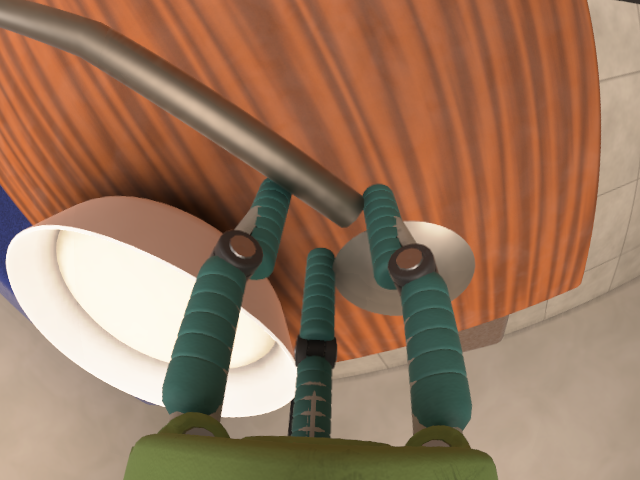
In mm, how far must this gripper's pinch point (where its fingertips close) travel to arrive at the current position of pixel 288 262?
307

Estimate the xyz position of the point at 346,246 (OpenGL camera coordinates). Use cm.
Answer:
(1.1, -0.3, -13.3)

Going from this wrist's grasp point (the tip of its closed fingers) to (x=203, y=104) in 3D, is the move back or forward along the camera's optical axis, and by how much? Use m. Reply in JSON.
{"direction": "back", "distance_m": 0.034}

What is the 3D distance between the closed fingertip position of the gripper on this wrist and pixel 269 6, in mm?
236

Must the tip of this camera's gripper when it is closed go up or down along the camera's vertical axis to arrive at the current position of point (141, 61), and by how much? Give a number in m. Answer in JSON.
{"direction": "up", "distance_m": 0.059}

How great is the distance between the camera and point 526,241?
39.1cm

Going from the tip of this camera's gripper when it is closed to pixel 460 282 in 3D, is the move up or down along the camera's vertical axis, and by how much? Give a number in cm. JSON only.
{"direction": "down", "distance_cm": 2.3}

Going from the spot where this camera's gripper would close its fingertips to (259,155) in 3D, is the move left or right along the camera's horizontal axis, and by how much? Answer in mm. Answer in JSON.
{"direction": "left", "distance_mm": 23}

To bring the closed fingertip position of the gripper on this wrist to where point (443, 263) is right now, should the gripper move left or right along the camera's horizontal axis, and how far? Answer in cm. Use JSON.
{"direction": "right", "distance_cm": 5.2}

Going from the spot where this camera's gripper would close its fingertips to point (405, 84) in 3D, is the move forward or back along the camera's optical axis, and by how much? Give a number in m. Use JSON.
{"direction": "forward", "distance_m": 0.142}

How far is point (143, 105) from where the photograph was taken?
0.288 m

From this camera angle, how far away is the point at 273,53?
0.846 feet

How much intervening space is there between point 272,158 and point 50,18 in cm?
11.3

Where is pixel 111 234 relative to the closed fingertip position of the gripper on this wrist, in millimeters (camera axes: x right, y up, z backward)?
(-174, 1, -89)

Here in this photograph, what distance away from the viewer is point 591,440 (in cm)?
104.9

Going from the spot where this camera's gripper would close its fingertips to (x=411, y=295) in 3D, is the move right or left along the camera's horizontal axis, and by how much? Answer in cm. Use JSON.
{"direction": "right", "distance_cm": 2.3}

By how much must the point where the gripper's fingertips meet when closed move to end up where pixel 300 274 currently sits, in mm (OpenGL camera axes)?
(-30, -53, -317)

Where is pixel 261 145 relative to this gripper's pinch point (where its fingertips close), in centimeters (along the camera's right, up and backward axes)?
(-2.2, 3.0, 2.5)
